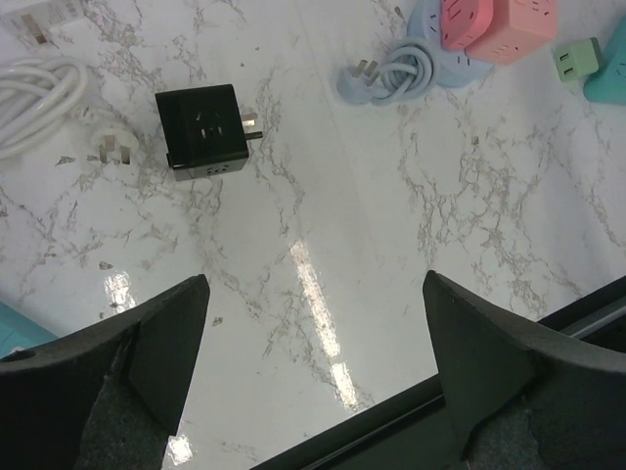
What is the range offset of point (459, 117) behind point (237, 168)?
9.0cm
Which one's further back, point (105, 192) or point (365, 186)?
Point (365, 186)
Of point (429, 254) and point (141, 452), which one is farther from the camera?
Point (429, 254)
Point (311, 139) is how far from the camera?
37.6cm
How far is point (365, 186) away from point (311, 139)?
7.2cm
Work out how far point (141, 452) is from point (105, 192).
27.7cm
